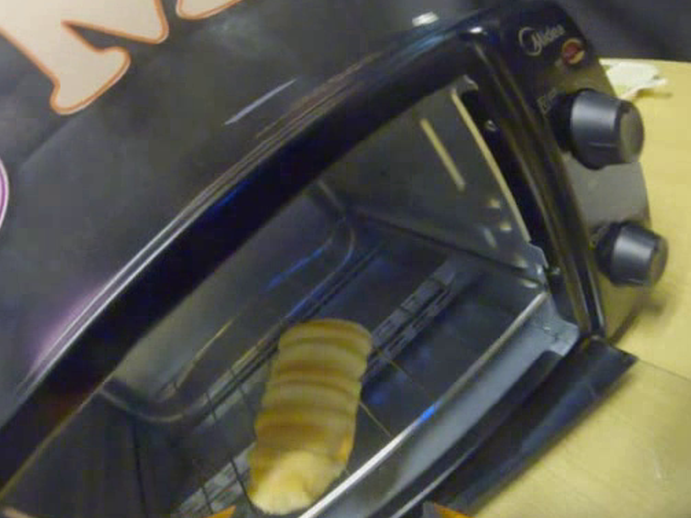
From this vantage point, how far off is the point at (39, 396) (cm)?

8.5 centimetres

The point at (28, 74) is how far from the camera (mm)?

412 millimetres

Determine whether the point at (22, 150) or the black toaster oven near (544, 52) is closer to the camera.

the black toaster oven near (544, 52)

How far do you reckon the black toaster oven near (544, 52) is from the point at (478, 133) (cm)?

4.4 centimetres

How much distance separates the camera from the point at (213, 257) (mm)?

96 millimetres

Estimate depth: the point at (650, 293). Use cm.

20.9 centimetres

